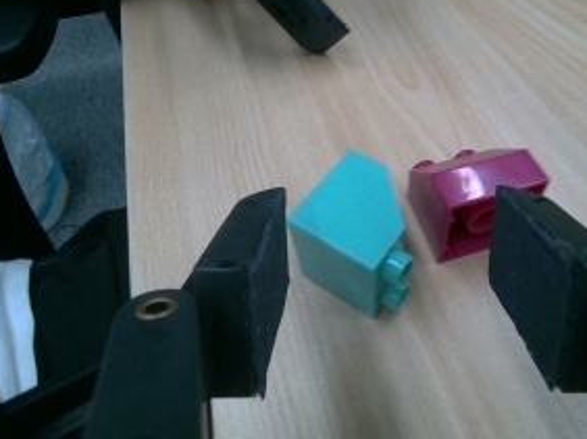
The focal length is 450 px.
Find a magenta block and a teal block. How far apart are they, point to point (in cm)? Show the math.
Magenta block: pixel (475, 200), depth: about 12.7 cm
Teal block: pixel (348, 229), depth: about 12.2 cm
Difference across the image: about 3.6 cm
Depth difference = 12.7 - 12.2 = 0.5 cm
Total distance = sqrt(difference across the image^2 + depth difference^2) = sqrt(3.6^2 + 0.5^2) = 3.6 cm
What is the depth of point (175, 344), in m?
0.058
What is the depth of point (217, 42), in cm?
23.4
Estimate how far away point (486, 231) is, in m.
0.151
